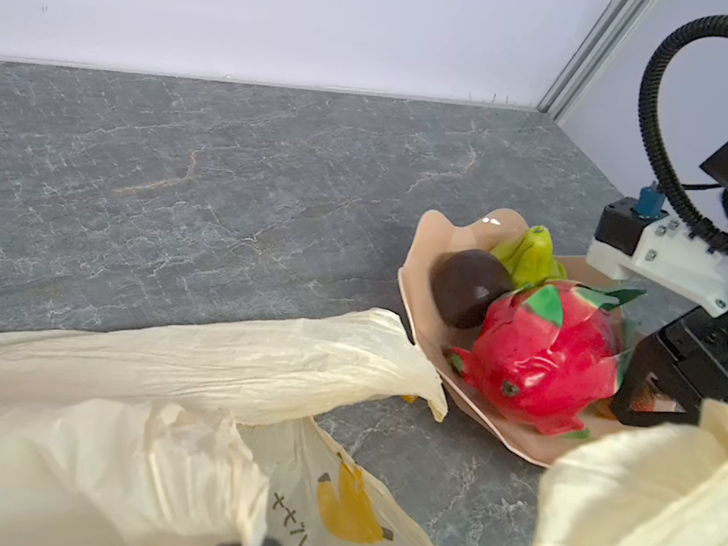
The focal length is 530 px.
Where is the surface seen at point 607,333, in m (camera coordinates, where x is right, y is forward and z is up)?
(0.163, 0.428, -0.040)

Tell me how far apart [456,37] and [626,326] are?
1.636 ft

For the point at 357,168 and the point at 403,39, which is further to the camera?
the point at 403,39

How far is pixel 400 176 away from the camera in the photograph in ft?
2.157

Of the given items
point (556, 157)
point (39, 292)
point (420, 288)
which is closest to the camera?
point (39, 292)

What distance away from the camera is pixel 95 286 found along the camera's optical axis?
1.251 ft

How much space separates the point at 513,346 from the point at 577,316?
50 millimetres

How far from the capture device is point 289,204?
54.0 centimetres

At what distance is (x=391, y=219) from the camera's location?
23.41 inches

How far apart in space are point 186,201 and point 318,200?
14.3 centimetres

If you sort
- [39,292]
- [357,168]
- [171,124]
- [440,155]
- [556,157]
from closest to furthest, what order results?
[39,292], [171,124], [357,168], [440,155], [556,157]

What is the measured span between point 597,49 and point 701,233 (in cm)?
61.9

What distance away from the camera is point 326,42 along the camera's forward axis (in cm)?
70.5

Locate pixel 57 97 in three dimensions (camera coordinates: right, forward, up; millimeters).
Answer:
(-317, 497, 173)

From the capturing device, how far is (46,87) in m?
0.499

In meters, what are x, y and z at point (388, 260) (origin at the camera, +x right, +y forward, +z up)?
(0.018, 0.549, 0.012)

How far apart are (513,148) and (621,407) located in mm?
454

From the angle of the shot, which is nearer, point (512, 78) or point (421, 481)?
point (421, 481)

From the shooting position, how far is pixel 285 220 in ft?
1.720

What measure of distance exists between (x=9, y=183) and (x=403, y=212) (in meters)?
0.401

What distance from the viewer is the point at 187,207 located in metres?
0.476

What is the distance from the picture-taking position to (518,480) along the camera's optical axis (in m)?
0.449

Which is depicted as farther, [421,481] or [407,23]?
[407,23]
